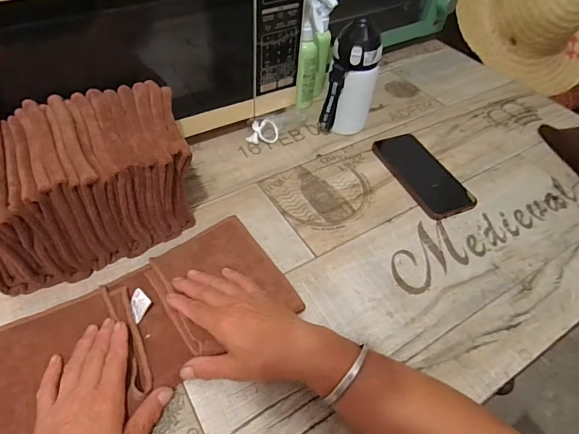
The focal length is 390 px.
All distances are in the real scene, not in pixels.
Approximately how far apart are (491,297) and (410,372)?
0.184m

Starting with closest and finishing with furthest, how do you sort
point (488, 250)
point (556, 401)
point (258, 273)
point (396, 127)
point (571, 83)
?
point (258, 273), point (488, 250), point (396, 127), point (571, 83), point (556, 401)

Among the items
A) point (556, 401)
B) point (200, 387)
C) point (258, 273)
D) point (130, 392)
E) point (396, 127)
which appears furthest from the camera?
point (556, 401)

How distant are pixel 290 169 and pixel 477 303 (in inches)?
11.69

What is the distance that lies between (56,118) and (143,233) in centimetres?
15.7

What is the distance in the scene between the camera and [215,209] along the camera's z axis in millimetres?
525

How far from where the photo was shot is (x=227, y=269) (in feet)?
1.464

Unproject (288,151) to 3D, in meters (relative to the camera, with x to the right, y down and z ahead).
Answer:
(-0.002, -0.104, 0.607)

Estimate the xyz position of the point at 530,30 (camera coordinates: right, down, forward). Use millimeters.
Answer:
(506, -395, 828)

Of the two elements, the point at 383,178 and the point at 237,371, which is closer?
the point at 237,371

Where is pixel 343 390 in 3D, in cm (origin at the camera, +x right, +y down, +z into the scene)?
(4.5, 14.5, 33.6)

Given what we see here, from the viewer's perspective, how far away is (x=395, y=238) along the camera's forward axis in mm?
511

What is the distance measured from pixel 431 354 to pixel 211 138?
419 millimetres

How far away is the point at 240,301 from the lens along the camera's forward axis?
1.261ft

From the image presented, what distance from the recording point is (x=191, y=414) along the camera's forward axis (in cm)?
36.5

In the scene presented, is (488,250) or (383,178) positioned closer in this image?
(488,250)

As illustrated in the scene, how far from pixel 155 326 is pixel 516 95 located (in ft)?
2.421

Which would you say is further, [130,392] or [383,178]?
[383,178]

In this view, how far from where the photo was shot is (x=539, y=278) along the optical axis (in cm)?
48.6

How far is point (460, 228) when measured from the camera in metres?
0.527

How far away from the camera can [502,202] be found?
56.5 centimetres

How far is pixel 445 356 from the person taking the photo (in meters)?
0.417

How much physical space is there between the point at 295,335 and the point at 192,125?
35.7cm
